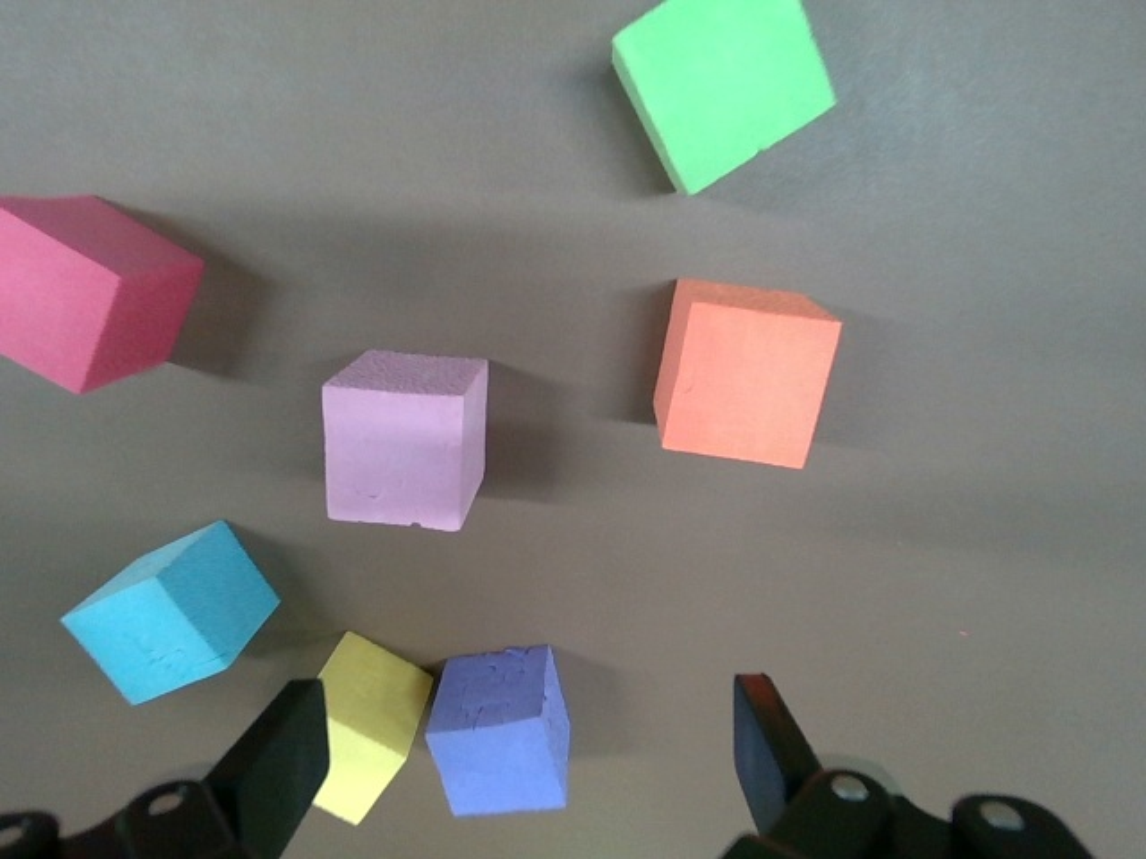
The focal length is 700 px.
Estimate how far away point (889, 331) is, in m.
0.32
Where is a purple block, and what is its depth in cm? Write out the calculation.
Location: (500, 727)
Endpoints: (490, 654), (506, 812)
Span in the image = √((506 - 490)² + (812 - 654)²) = 159 px
Actual span ≈ 8.1 cm
Depth = focal length · actual span / span in the image = 700 · 8.1 / 159 = 35.7 cm
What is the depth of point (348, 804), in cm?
36.6
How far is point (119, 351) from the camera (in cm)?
30.2
